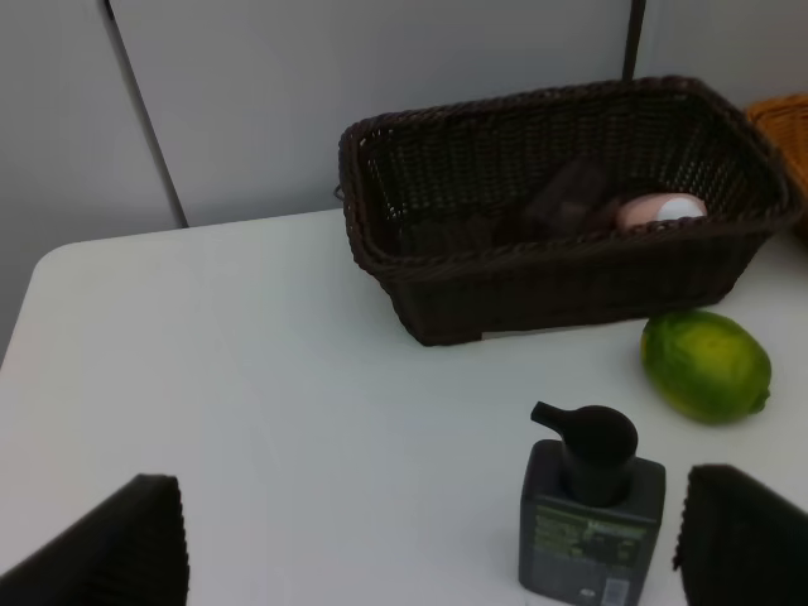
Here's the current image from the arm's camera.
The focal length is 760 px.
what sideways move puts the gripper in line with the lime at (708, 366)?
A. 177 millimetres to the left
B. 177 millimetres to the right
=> B
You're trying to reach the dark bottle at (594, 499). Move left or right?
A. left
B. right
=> B
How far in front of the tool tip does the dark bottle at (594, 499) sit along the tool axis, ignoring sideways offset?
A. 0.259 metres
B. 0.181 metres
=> B
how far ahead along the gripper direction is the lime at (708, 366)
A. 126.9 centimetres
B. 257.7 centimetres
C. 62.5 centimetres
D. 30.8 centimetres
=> D
